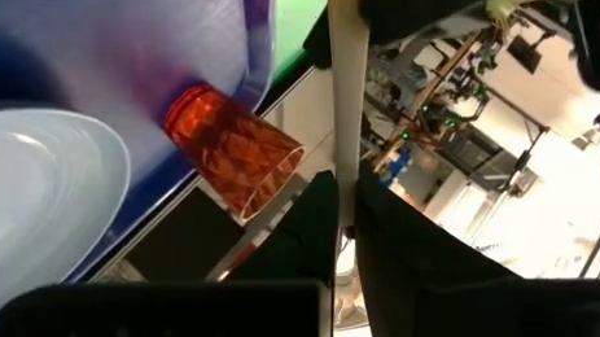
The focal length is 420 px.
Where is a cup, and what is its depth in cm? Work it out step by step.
Pixel: (242, 153)
Edges: (182, 93), (278, 190)
Apparent size = sqrt((278 - 182)**2 + (190 - 93)**2) = 136 px
Real size ~ 12.9 cm
Depth = focal length * real size / apparent size = 420 * 12.9 / 136 = 39.8 cm
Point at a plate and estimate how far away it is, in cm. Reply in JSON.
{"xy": [14, 178], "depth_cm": 28.2}
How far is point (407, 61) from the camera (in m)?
3.573
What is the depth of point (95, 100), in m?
0.304
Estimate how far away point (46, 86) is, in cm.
25.9
